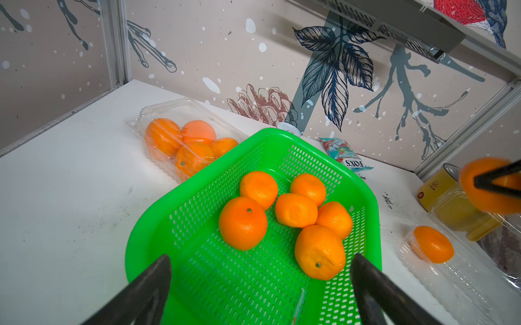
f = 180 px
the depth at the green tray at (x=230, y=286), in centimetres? roughly 25.4 centimetres
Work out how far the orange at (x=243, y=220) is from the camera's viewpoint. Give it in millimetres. roughly 265 millimetres
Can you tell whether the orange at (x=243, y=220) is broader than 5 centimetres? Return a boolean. true
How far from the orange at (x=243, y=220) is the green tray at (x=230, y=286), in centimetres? roughly 8.4 centimetres
